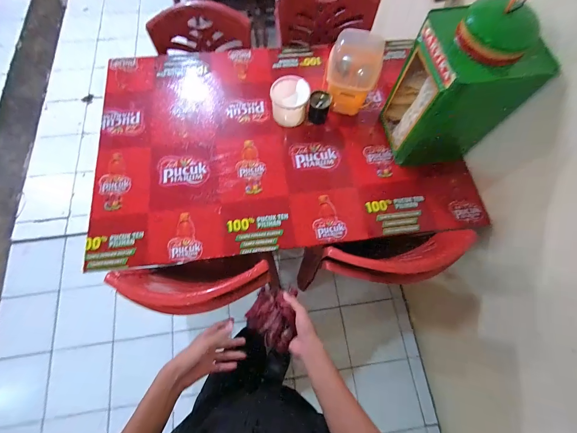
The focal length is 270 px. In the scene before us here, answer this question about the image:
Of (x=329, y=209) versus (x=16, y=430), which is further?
(x=16, y=430)

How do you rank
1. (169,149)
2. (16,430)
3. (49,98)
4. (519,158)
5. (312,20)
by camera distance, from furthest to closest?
1. (49,98)
2. (16,430)
3. (312,20)
4. (169,149)
5. (519,158)

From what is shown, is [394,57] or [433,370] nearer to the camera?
[394,57]

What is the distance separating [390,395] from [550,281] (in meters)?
1.03

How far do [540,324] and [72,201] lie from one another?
2.31m

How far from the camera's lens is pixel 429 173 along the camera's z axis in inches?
34.32

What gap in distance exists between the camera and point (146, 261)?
0.79 m

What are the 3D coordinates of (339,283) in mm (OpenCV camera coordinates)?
(286, 374, 1497)

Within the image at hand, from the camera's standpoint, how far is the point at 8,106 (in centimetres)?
190.4

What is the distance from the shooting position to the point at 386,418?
1370 mm

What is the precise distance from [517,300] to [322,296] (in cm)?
87.7

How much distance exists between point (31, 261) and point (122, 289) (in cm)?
138.5

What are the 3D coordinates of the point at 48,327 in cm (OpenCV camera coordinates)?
(-126.9, 58.6, 141.0)

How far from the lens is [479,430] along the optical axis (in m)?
1.03

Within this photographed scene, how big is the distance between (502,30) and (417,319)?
4.041 ft

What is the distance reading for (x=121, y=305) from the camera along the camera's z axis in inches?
61.05

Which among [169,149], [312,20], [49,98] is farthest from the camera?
[49,98]

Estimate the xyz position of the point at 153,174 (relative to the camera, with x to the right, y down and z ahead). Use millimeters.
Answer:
(-446, -140, 882)

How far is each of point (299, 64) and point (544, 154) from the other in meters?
0.85

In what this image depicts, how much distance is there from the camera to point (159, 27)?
1.05m

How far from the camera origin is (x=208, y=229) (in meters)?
0.82

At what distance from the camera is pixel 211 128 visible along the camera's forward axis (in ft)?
3.16

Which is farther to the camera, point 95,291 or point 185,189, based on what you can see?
point 95,291
